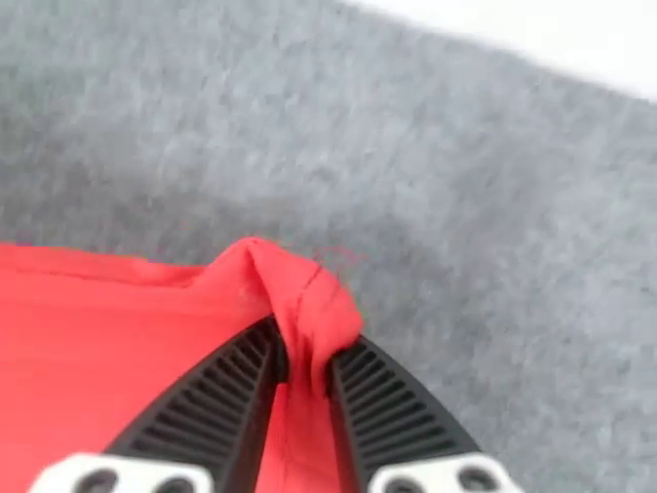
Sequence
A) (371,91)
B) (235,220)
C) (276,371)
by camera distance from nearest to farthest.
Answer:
1. (276,371)
2. (235,220)
3. (371,91)

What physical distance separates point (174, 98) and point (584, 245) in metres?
0.204

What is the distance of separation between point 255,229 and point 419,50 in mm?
122

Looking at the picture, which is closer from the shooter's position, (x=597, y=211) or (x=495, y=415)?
(x=495, y=415)

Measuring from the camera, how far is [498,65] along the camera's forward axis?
23.7 centimetres

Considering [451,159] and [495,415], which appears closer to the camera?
[495,415]

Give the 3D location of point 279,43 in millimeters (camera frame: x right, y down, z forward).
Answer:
(-28, -95, 218)

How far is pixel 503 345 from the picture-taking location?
0.209 metres

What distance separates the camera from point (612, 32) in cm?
23.8

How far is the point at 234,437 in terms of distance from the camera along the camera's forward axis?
3.37 inches

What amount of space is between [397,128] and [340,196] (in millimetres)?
45

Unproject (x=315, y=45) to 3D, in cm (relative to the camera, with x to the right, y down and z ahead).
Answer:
(-1.1, -9.6, 22.1)

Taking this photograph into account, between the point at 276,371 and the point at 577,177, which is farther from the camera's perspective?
the point at 577,177

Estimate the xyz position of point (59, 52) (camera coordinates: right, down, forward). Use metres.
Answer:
(-0.120, -0.083, 0.199)

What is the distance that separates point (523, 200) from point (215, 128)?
149 millimetres

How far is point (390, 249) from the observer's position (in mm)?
209

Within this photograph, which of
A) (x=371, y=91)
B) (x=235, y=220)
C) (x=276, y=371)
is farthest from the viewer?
(x=371, y=91)

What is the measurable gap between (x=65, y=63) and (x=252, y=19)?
3.30 inches

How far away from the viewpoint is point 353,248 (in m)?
0.206

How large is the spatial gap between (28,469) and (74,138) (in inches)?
4.96

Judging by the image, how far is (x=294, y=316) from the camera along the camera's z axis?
4.81 inches

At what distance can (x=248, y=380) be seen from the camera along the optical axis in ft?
0.341

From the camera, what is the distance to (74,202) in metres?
0.188
